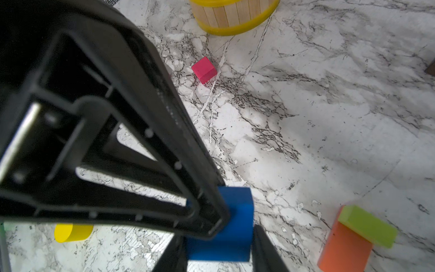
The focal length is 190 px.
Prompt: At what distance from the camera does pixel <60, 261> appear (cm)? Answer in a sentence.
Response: The camera is separated from pixel <60, 261> by 26.8 cm.

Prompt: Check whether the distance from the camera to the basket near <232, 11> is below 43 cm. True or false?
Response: true

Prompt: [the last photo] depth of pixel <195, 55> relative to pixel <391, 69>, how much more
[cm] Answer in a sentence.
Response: Measured from the camera, pixel <195, 55> sits behind pixel <391, 69> by 10.4 cm.

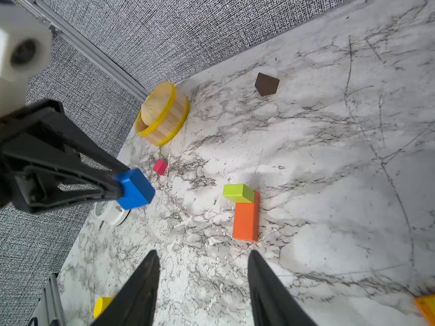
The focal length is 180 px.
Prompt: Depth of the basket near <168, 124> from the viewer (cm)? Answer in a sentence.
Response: The distance between the lens and the basket near <168, 124> is 45.4 cm.

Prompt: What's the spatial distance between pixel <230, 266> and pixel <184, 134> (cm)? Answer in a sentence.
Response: Pixel <230, 266> and pixel <184, 134> sit about 30.0 cm from each other.

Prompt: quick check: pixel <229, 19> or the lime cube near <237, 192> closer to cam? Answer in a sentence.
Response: Of the lime cube near <237, 192> and pixel <229, 19>, the one nearer the lens is the lime cube near <237, 192>.

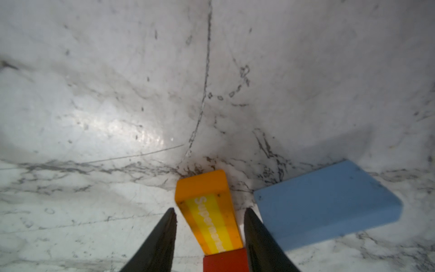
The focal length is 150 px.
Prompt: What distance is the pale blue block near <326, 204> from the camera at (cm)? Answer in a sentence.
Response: The estimated depth of the pale blue block near <326, 204> from the camera is 7.5 cm.

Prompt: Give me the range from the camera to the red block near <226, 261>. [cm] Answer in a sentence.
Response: Along the camera's viewing axis, the red block near <226, 261> is 12.5 cm out.

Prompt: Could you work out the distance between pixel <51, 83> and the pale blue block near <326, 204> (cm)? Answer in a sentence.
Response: The direct distance between pixel <51, 83> and the pale blue block near <326, 204> works out to 13.5 cm.

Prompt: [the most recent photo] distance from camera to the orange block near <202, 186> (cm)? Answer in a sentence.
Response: The image puts the orange block near <202, 186> at a depth of 8.0 cm.

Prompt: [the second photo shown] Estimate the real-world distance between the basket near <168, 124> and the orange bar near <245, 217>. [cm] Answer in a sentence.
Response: The basket near <168, 124> and the orange bar near <245, 217> sit about 30.9 cm from each other.

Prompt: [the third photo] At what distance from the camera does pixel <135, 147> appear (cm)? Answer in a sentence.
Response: From the look of it, pixel <135, 147> is 7.9 cm from the camera.

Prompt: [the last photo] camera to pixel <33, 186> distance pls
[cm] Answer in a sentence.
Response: The z-distance from the camera to pixel <33, 186> is 8.8 cm.

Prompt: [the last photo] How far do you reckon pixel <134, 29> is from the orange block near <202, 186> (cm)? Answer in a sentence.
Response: As the crow flies, pixel <134, 29> to the orange block near <202, 186> is 7.1 cm.

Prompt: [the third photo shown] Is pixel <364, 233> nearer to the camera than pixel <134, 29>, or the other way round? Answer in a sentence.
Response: Of pixel <364, 233> and pixel <134, 29>, the one nearer the lens is pixel <134, 29>.

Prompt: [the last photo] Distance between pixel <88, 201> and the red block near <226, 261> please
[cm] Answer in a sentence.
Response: The distance of pixel <88, 201> from the red block near <226, 261> is about 11.1 cm.

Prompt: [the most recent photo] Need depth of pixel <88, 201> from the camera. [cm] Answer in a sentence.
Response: Pixel <88, 201> sits 9.6 cm from the camera.

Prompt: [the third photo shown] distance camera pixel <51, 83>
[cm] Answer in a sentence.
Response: Pixel <51, 83> has a depth from the camera of 6.3 cm.

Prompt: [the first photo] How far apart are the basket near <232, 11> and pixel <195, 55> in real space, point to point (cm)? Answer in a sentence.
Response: As the crow flies, the basket near <232, 11> to pixel <195, 55> is 9.0 cm.

